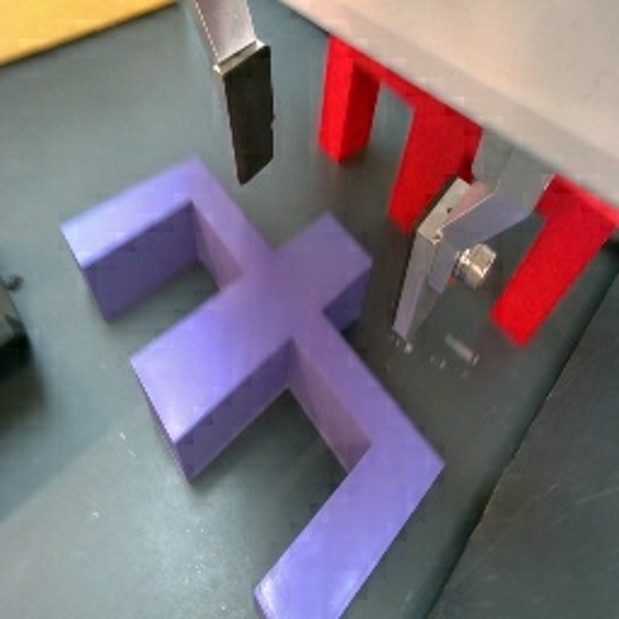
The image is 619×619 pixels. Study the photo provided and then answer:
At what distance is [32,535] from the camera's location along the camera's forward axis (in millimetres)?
134

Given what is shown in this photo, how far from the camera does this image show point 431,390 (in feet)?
0.581

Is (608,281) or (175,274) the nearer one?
(175,274)

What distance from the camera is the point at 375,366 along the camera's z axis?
0.180 metres

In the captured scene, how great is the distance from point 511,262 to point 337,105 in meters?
0.125

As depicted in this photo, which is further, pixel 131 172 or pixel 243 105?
pixel 131 172

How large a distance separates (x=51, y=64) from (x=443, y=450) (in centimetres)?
31.7

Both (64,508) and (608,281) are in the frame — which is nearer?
(64,508)

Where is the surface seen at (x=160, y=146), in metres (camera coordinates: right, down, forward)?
(-0.090, -0.078, 0.238)

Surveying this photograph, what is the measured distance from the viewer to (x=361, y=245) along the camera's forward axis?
0.215 metres

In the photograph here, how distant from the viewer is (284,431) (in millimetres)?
161

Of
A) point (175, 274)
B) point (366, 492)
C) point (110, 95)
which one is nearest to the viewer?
point (366, 492)

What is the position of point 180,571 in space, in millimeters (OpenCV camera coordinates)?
(-44, 71, 134)

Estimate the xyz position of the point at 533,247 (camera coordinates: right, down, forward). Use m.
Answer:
(0.105, -0.021, 0.171)

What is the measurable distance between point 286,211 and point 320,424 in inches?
4.03

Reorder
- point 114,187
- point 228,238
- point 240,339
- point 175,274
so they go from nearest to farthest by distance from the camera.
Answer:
point 240,339, point 228,238, point 175,274, point 114,187

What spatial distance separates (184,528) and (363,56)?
19.0cm

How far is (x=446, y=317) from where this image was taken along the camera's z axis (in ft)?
0.648

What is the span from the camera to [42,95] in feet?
0.821

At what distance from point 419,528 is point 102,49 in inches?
12.59

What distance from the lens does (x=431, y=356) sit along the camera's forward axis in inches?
7.30

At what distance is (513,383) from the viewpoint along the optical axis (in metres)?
0.183

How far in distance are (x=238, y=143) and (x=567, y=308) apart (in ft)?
0.620
